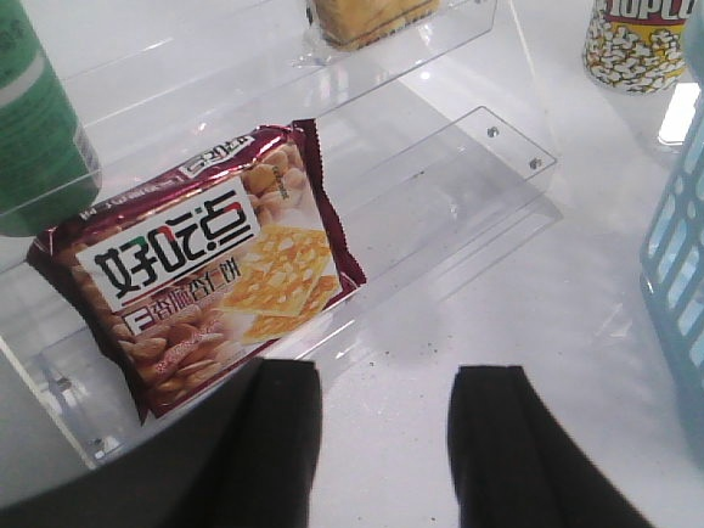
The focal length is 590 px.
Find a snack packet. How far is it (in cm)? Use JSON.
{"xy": [192, 268], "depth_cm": 29.0}
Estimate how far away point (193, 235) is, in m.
0.283
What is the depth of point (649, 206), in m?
0.443
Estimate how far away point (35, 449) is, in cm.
33.1
